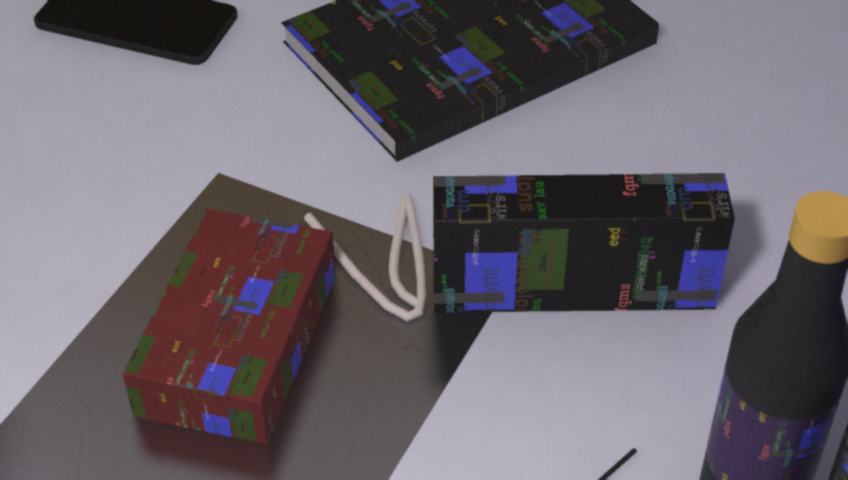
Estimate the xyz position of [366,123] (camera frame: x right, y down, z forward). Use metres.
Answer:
(-0.042, -0.084, 1.045)

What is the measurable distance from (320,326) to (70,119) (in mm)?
277

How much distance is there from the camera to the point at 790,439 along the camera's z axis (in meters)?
0.73

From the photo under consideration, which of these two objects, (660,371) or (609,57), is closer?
(660,371)

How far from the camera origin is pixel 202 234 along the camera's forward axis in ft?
3.00

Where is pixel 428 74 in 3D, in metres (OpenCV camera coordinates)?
(0.003, -0.121, 1.058)

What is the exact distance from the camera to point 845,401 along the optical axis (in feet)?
2.87

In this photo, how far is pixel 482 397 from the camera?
87.8cm

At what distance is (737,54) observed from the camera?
1101 mm

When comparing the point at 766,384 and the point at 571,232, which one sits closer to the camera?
the point at 766,384

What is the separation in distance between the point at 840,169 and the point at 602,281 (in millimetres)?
224

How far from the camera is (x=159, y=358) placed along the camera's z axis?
0.85 metres

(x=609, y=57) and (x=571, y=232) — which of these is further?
(x=609, y=57)

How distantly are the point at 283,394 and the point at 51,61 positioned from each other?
382mm

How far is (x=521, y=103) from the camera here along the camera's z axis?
1.06m

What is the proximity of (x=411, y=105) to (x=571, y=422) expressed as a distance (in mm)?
283

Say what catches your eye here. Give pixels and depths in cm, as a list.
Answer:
- book (457,58): 107.0 cm

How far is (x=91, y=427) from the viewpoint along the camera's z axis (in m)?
0.86
